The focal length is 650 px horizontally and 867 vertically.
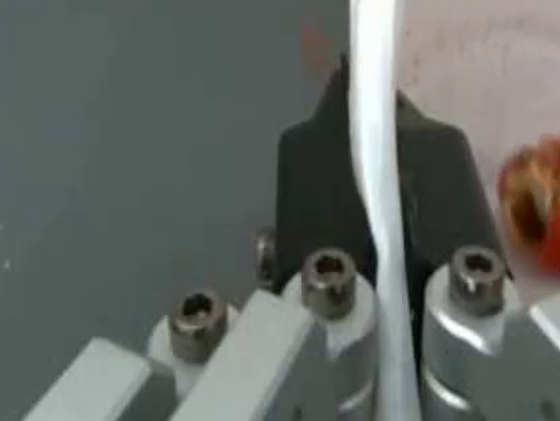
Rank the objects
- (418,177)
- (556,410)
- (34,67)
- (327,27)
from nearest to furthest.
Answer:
(556,410) < (418,177) < (34,67) < (327,27)

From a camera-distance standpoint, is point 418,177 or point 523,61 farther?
point 523,61

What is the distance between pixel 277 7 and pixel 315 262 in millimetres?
128

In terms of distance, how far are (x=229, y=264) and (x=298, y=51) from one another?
5.8cm

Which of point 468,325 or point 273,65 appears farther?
point 273,65

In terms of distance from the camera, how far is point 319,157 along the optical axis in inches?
4.49

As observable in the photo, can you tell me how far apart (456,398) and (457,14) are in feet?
0.385

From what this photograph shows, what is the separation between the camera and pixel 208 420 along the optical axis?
0.233 feet

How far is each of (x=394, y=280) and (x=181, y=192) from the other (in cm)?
9.9

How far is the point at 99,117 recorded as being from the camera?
18.7cm

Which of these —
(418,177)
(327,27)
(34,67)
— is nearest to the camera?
(418,177)

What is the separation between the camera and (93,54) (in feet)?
0.628

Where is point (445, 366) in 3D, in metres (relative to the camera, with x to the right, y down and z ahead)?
(0.023, 0.016, 0.092)

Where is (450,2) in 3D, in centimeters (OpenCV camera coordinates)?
(5.0, -4.6, 18.4)

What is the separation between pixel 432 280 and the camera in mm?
95

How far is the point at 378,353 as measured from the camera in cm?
9.8

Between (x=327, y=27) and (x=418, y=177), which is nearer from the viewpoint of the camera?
(x=418, y=177)

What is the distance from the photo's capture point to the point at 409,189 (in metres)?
0.108

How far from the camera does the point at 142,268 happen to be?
0.178 meters

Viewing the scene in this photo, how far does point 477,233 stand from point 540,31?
119mm

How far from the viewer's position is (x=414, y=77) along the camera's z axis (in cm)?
18.7

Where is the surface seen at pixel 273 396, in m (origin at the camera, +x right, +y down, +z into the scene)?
(-0.001, 0.015, 0.073)
